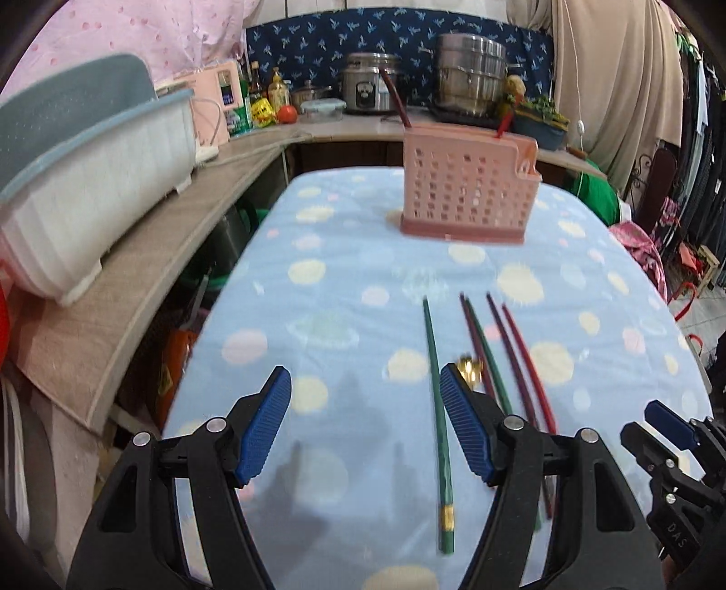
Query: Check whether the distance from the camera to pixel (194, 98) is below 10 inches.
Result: no
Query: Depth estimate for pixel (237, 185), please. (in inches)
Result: 15.1 inches
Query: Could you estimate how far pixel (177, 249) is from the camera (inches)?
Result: 10.4 inches
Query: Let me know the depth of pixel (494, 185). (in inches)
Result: 11.9 inches
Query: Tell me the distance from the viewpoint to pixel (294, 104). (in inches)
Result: 37.9 inches
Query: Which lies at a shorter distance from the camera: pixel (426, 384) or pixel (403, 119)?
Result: pixel (426, 384)
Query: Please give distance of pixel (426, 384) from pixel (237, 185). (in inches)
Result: 15.3 inches
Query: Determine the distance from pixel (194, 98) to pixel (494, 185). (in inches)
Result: 27.4 inches
